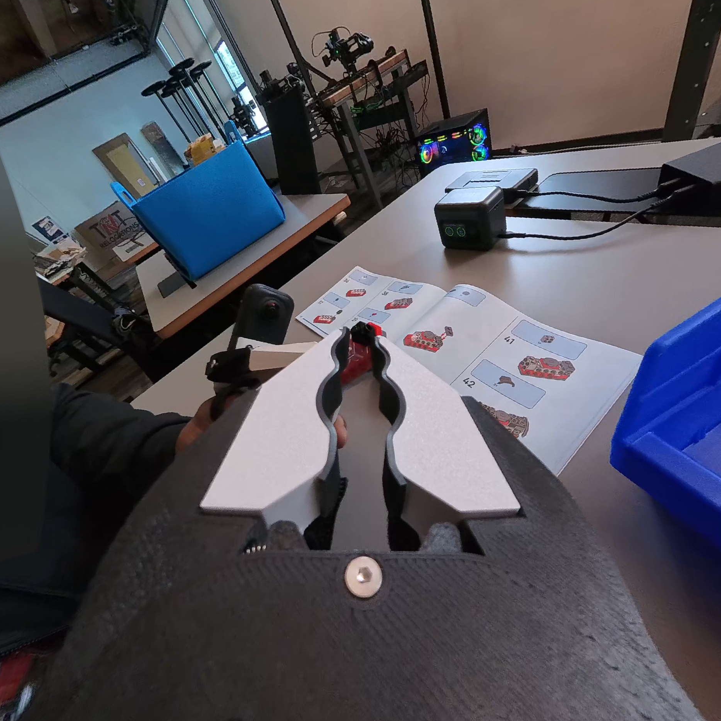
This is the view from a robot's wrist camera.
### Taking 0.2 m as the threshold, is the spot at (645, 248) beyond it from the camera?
yes

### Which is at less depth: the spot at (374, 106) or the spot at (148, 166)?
the spot at (374, 106)

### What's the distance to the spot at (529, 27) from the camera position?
around 2.0 m

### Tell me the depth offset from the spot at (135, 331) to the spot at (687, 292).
around -1.0 m

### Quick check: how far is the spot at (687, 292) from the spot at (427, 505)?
around 0.3 m

